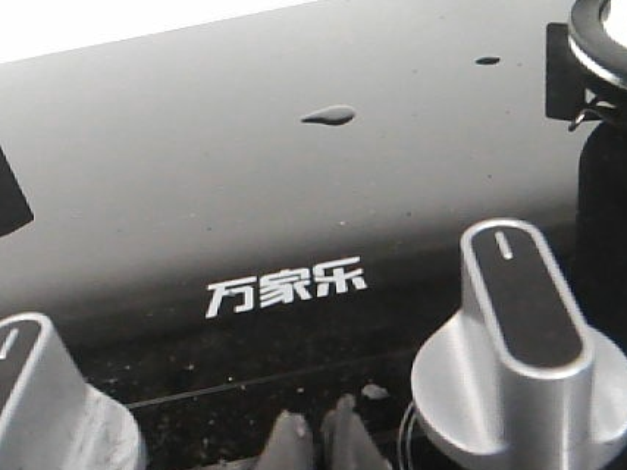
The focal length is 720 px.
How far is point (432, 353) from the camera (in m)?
0.138
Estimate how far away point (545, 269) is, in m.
0.125
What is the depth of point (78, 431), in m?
0.138
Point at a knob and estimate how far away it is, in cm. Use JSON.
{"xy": [527, 397], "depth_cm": 10.9}
